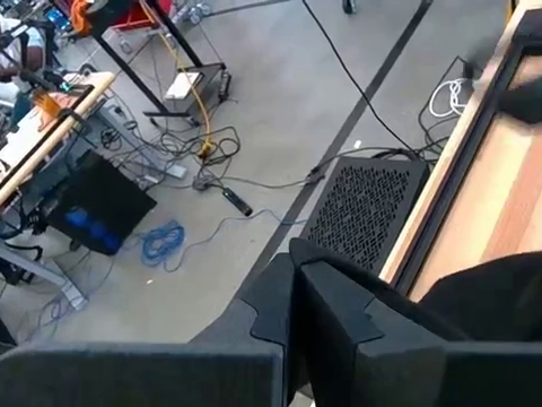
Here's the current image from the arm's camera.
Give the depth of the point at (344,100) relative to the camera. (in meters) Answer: 2.11m
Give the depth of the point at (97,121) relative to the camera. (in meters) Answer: 2.24m
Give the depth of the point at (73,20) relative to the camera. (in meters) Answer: 2.17m
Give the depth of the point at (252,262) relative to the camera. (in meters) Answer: 1.73m
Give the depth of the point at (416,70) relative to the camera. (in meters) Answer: 1.95m
